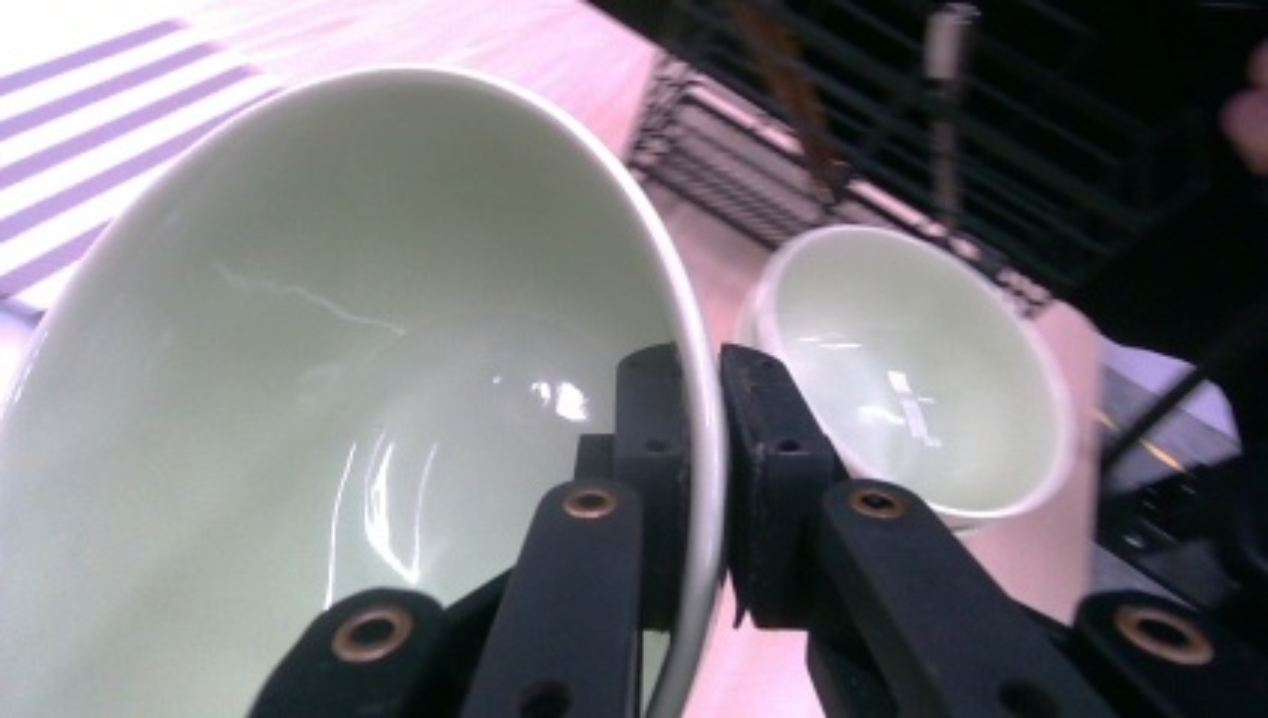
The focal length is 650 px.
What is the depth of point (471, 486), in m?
0.170
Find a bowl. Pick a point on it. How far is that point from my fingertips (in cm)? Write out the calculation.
Where the fingertips would meet: pixel (690, 401), depth ~ 11.4 cm
Bowl: pixel (922, 366), depth ~ 28.4 cm
Ahead = object depth - fingertip depth = 28.4 - 11.4 = 17.0 cm
Right of the fingertips ~ 11.7 cm
Down from the fingertips ~ -0.4 cm
Straight-line distance = sqrt(ahead**2 + right**2 + down**2) = sqrt(17.0**2 + 11.7**2 + (-0.4)**2) = 20.6 cm
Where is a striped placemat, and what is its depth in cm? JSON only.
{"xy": [109, 109], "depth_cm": 28.6}
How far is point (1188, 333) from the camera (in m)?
1.218
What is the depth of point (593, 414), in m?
0.167
